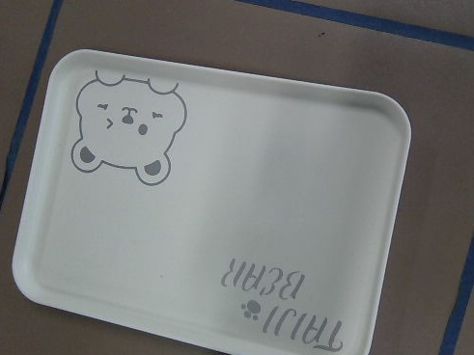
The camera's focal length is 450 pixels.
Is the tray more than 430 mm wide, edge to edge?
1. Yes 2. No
2.
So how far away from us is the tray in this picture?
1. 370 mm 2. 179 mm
1.
